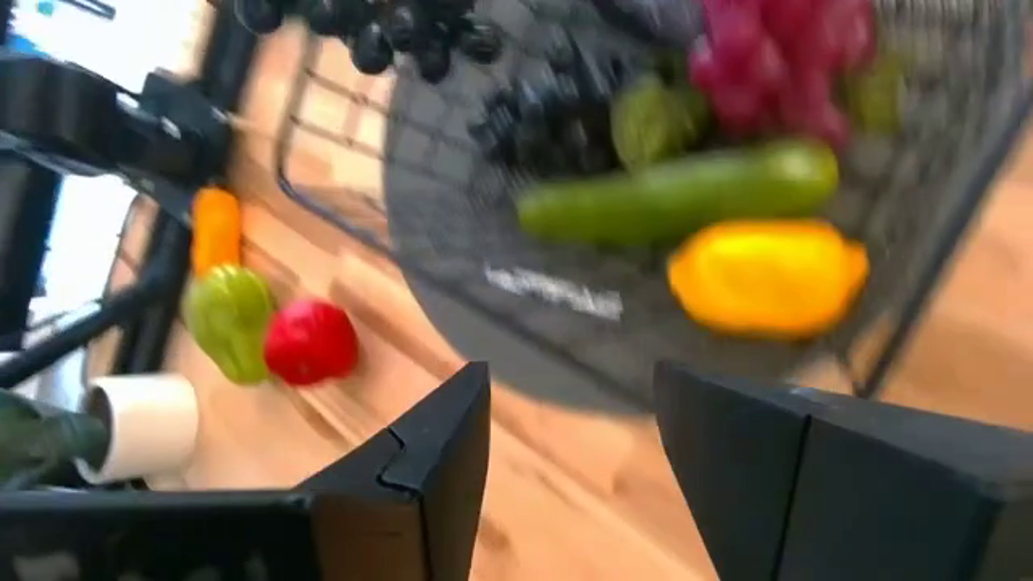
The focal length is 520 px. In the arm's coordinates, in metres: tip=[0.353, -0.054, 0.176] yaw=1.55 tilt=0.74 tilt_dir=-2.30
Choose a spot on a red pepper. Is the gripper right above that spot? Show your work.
Red pepper: pixel (310, 336)
Spot straight below the gripper: (757, 359)
Error right in the image: about -0.287 m
Error up in the image: about 0.011 m
Image right, in the arm's axes = (cos(yaw), sin(yaw)) = (cos(1.55), sin(1.55)) = (0.021, 1.000)
Image up, in the arm's axes = (-sin(yaw), cos(yaw)) = (-1.000, 0.021)
Move = error right * image right + error up * image up = -0.287 * (0.021, 1.000) + 0.011 * (-1.000, 0.021) = (-0.017, -0.287) m
Target = tip + move = (0.353, -0.054) + (-0.017, -0.287) = (0.336, -0.341) m
Distance to move = sqrt((-0.017)^2 + (-0.287)^2) = 0.288 m
Lined up (within 0.02 m)? 0.288 >= 0.02, so no
